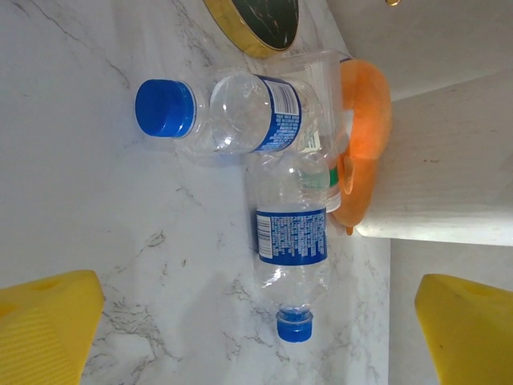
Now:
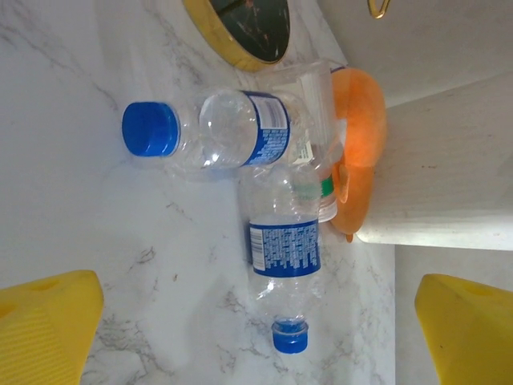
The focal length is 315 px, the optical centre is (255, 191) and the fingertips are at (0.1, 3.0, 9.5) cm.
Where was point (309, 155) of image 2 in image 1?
[317, 144]
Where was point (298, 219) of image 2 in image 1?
[306, 207]
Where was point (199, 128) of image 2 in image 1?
[211, 111]
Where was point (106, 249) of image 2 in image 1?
[117, 230]
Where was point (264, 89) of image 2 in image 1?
[274, 75]
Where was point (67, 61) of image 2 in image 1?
[81, 34]
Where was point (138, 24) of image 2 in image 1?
[151, 1]
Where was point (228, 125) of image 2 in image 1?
[243, 108]
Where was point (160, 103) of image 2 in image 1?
[176, 81]
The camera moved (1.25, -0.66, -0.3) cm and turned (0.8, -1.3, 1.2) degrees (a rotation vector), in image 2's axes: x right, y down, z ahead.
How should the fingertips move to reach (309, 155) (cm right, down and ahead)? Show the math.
Same point in image 1: (317, 144)
Lens distortion: small
Corrected for the turn = (317, 144) rotated by (-0.8, 1.3, -1.2) degrees = (323, 147)
Parallax in x = 323 - 309 = 14 px
Pixels from centre = 323 - 255 = 68 px
Depth = (focal length × move right - pixels from centre × move ahead) / parallax = (315 × 1.25 - 68 × (-0.3)) / 14 = (393.75 - (-20.4)) / 14 = 414.15 / 14 = 29.6 cm
Right of the camera = (x - centre x) × depth / focal length = (309 - 255) × 29.6 / 315 = 5.1 cm
Down from the camera = (y - centre y) × depth / focal length = (155 - 191) × 29.6 / 315 = -3.4 cm
Offset = (right, down, depth) - fingertips = (5.1, -3.4, 29.6) - (0.1, 3.0, 9.5) = (5.0, -6.4, 20.1) cm
Between the fingers? no
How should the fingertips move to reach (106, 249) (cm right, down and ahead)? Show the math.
Same point in image 1: (117, 230)
Lens distortion: small
Corrected for the turn = (117, 230) rotated by (-0.8, 1.3, -1.2) degrees = (126, 237)
Parallax in x = 126 - 106 = 20 px
Pixels from centre = 126 - 255 = -129 px
Depth = (focal length × move right - pixels from centre × move ahead) / parallax = (315 × 1.25 - (-129) × (-0.3)) / 20 = (393.75 - 38.7) / 20 = 355.05 / 20 = 17.8 cm
Right of the camera = (x - centre x) × depth / focal length = (106 - 255) × 17.8 / 315 = -8.4 cm
Down from the camera = (y - centre y) × depth / focal length = (249 - 191) × 17.8 / 315 = 3.3 cm
Offset = (right, down, depth) - fingertips = (-8.4, 3.3, 17.8) - (0.1, 3.0, 9.5) = (-8.5, 0.3, 8.3) cm
Between the fingers? no
